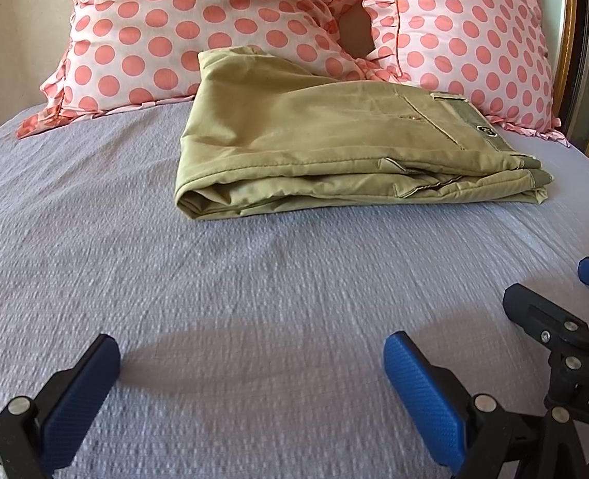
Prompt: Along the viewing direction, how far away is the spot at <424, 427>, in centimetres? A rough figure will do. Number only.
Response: 8

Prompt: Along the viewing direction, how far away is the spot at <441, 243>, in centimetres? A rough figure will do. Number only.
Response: 17

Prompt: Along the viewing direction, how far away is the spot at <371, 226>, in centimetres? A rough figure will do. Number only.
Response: 18

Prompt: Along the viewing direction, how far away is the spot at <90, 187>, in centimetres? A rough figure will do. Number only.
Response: 18

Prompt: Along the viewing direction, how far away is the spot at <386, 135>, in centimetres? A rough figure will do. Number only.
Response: 22

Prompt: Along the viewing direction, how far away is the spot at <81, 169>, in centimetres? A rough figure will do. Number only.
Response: 21

